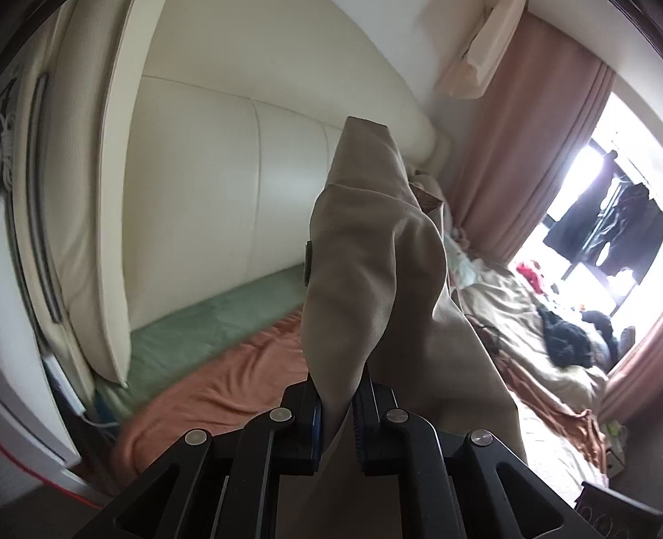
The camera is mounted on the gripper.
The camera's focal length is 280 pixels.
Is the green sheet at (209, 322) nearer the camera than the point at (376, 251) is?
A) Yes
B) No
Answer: B
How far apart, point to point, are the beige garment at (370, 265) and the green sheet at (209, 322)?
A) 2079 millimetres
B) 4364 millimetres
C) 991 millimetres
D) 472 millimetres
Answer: D
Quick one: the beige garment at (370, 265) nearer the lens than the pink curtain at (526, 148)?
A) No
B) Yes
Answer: B
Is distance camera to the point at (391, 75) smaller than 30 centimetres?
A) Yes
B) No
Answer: B
